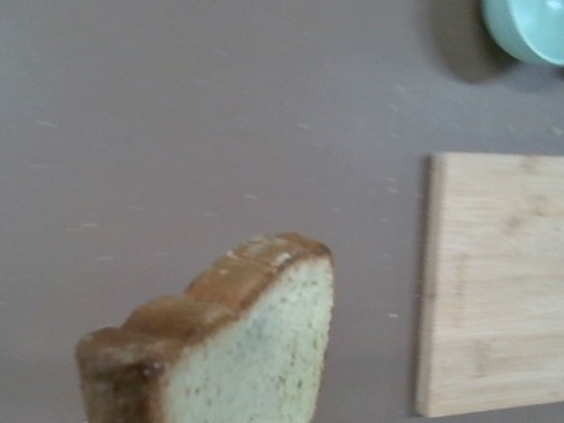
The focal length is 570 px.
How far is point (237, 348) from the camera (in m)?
0.139
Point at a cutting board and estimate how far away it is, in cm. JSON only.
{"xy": [530, 246], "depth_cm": 52.3}
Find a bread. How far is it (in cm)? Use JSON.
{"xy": [210, 370], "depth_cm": 12.9}
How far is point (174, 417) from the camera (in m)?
0.118
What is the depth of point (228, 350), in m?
0.134
